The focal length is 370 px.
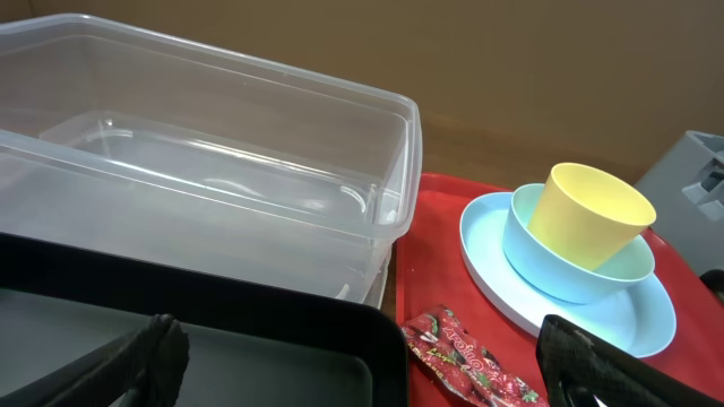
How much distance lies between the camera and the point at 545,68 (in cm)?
53.8

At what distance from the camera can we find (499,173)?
47.5cm

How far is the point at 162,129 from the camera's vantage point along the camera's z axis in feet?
1.24

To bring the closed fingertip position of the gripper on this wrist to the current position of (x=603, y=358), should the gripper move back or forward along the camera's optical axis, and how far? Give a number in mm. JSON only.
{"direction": "back", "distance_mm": 26}

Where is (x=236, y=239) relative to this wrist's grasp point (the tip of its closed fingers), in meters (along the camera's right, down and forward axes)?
(-0.072, -0.013, 0.117)

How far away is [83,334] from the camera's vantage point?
8.36 inches

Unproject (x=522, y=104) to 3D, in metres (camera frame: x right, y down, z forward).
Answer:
(0.249, -0.156, 0.572)

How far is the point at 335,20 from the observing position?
0.53m

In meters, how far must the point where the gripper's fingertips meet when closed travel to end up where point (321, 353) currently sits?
0.15

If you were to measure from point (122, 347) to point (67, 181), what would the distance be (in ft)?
0.56

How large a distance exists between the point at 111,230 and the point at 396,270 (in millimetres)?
206

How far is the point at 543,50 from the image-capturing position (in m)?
0.52

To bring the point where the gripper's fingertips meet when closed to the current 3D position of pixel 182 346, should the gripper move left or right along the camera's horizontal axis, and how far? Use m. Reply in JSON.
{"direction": "left", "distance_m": 0.046}

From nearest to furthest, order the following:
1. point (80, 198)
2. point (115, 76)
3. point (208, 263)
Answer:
point (80, 198) → point (208, 263) → point (115, 76)

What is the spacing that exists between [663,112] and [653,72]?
72 mm

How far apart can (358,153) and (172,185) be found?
202mm

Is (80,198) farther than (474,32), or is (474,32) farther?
(474,32)

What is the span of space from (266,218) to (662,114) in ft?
2.14

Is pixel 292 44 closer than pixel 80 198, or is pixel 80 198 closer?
pixel 80 198

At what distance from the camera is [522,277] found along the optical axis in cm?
31.8

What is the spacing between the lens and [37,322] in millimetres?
212

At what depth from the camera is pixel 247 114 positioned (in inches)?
13.88

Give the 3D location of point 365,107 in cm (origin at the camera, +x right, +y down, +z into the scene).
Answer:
(0.2, -8.5, 32.3)

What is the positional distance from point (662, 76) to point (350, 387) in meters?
0.62

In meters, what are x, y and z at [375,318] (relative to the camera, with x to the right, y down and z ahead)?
(0.007, 0.067, 0.215)

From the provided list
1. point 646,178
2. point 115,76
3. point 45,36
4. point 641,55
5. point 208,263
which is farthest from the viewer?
point 641,55

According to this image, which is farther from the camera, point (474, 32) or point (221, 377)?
point (474, 32)
